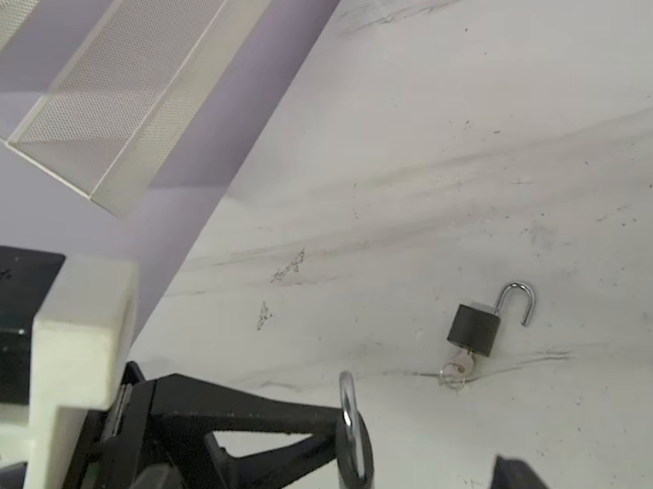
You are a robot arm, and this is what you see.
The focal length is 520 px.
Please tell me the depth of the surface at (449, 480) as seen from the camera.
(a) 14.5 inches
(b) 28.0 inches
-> a
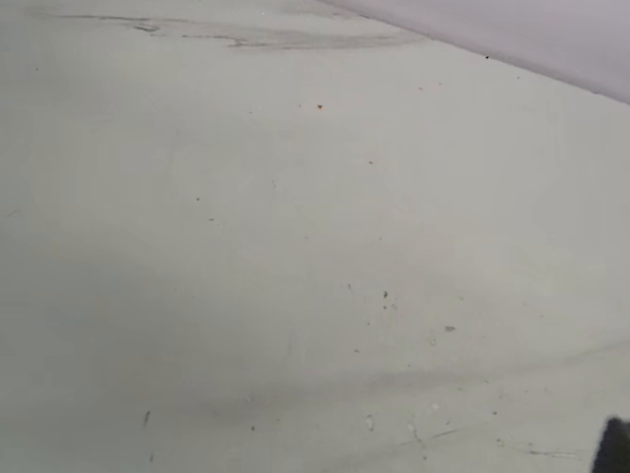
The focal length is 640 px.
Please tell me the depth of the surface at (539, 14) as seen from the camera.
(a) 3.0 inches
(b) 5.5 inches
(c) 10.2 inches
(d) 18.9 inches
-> d
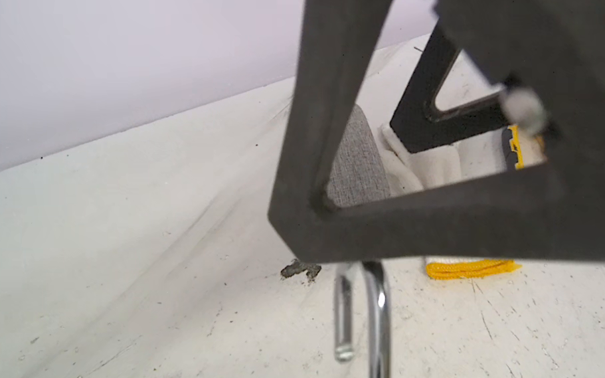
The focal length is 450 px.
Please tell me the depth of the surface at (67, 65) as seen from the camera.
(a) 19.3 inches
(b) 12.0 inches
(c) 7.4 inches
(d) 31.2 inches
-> a
